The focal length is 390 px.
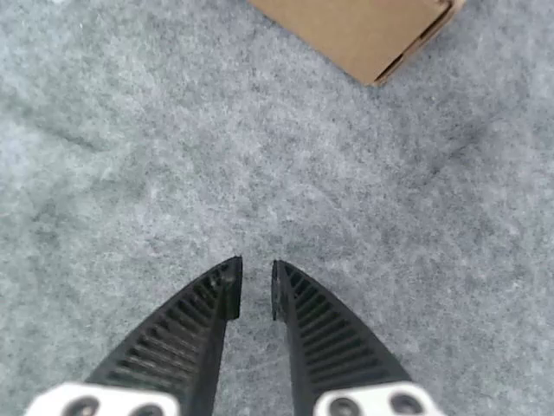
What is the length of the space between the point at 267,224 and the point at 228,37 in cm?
7.2

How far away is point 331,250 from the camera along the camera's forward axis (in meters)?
0.15

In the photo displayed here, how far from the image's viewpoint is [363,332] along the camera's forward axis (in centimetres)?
9.8

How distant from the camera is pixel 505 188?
0.16m

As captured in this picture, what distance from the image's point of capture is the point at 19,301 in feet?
0.43

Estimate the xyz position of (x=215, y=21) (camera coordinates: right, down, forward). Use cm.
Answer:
(-2.2, -6.9, 14.8)

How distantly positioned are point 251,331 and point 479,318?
87 millimetres

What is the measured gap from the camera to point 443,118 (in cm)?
15.6

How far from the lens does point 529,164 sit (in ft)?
0.52

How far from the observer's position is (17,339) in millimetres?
130

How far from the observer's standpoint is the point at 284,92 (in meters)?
0.15

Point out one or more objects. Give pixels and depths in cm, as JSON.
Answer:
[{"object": "box", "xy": [363, 35], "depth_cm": 13.1}]

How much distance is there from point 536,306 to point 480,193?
0.161 feet

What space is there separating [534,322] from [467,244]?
0.134 ft

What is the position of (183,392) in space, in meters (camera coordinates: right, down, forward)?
(-0.017, 0.036, 0.076)
